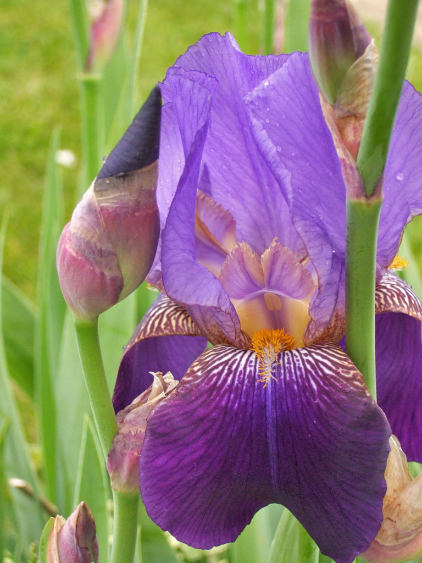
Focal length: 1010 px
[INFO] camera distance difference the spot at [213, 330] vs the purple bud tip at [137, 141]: 5 cm
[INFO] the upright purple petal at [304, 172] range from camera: 27 cm
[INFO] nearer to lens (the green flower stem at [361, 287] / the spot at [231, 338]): the green flower stem at [361, 287]
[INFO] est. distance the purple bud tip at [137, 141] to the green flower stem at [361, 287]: 6 cm
